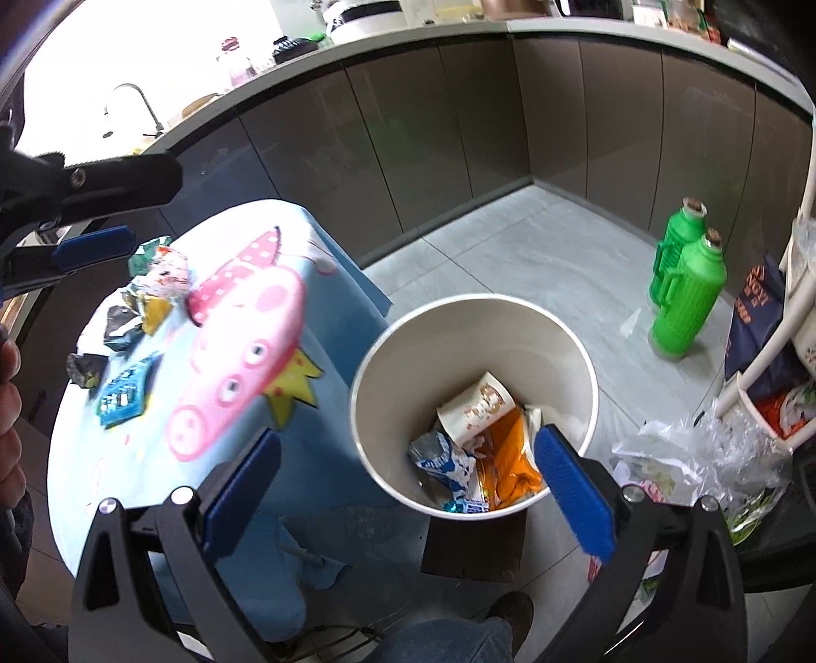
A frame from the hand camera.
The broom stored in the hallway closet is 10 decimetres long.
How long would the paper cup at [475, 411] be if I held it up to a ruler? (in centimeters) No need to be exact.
8
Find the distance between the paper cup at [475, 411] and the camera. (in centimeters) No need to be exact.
34
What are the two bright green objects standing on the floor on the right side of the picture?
They are green flasks with handles and brown stoppers.
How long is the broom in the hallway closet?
10 decimetres
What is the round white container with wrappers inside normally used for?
Holding trash
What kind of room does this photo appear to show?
It appears to be a kitchen with dark cabinets and a grey tiled floor.
